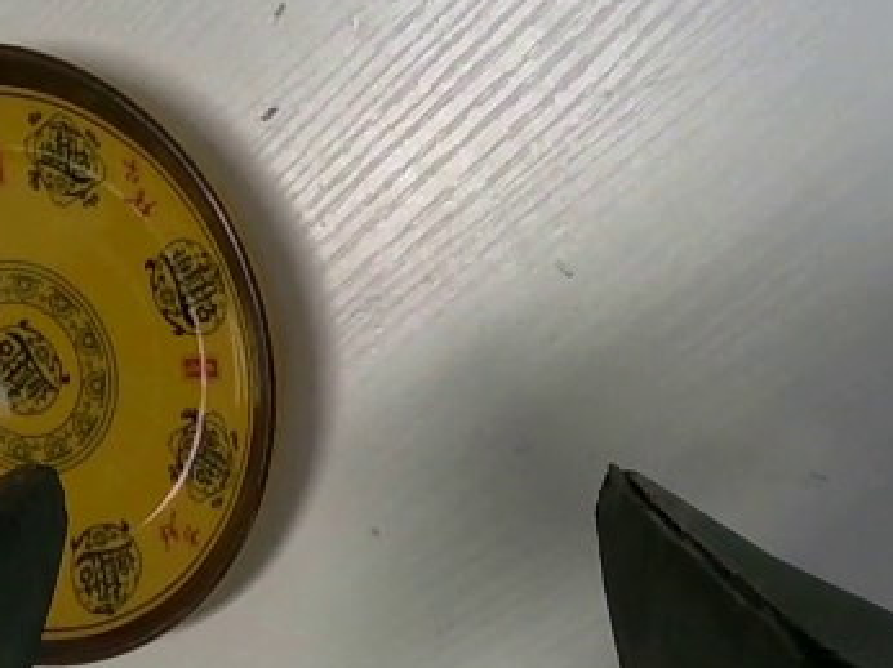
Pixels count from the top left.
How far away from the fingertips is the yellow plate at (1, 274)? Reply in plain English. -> About 14.0 cm straight-line.
